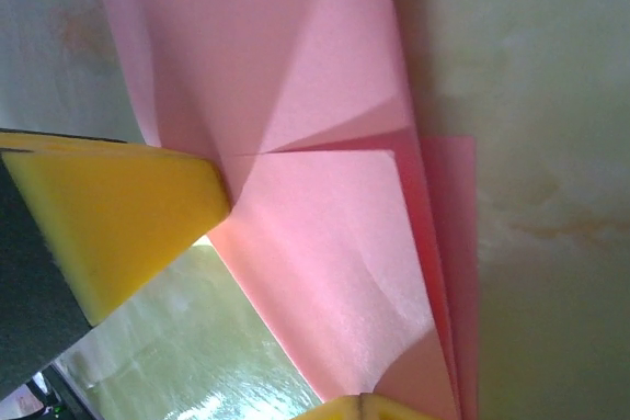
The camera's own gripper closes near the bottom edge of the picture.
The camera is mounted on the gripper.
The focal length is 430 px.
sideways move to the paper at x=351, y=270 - Left by 0.2 cm.
